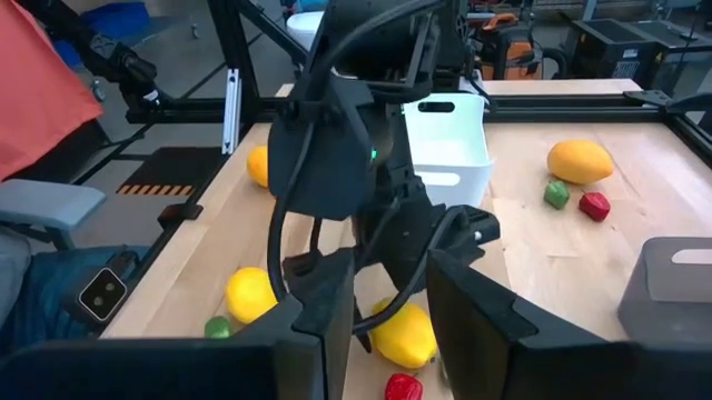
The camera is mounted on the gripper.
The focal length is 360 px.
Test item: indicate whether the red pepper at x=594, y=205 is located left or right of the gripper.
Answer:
Going by the photo, right.
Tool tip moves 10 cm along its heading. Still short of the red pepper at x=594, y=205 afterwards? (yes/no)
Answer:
yes
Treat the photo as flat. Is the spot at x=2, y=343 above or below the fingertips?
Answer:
The spot at x=2, y=343 appears below the fingertips in the photo.
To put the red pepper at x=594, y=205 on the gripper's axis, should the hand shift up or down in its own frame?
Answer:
Go down.
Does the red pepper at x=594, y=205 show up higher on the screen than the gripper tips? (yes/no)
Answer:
Yes.
